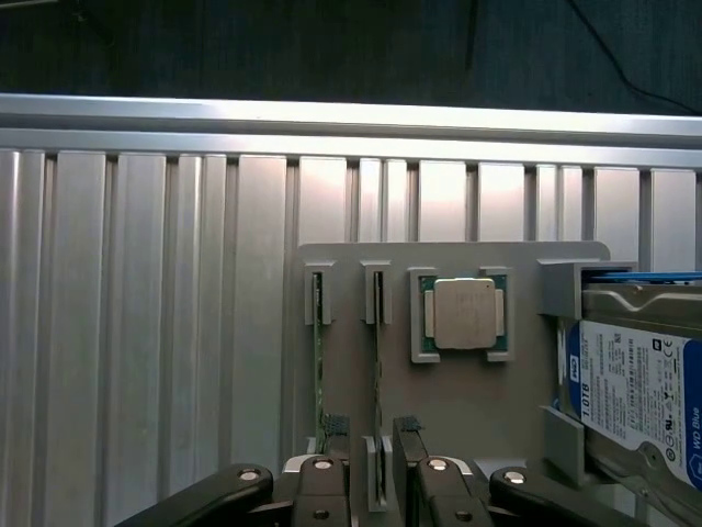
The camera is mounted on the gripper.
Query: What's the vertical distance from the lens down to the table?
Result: 28.5 centimeters
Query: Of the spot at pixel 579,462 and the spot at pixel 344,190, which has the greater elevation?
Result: the spot at pixel 579,462
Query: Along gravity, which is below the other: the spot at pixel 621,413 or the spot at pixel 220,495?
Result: the spot at pixel 621,413
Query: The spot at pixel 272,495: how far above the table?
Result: 18.2 centimeters
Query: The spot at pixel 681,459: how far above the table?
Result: 11.0 centimeters
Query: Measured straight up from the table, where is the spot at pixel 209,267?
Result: 0.0 centimeters
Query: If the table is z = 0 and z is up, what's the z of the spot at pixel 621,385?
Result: 7.4 centimeters
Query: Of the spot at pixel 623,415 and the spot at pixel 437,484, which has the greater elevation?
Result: the spot at pixel 437,484
